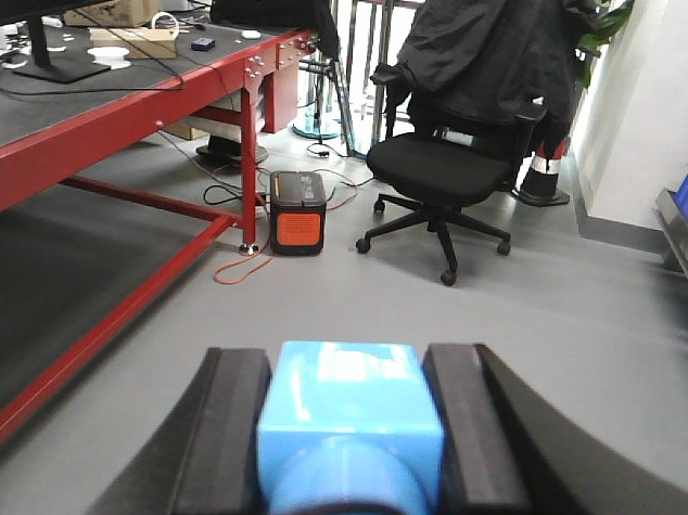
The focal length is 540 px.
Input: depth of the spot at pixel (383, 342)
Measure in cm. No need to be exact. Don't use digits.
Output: One hundred seventy-seven centimetres
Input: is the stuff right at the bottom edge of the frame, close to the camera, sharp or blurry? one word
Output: Blurry
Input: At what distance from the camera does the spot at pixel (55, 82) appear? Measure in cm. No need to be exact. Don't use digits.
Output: One hundred thirty-one centimetres
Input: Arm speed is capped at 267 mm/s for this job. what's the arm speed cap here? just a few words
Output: 267 mm/s
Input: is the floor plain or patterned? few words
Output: plain, no obvious pattern
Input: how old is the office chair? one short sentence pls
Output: Can't tell the chair's age from a photo.
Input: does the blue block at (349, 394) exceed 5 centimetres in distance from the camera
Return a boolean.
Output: True
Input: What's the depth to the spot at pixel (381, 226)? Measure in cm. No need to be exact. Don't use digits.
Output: Two hundred nineteen centimetres
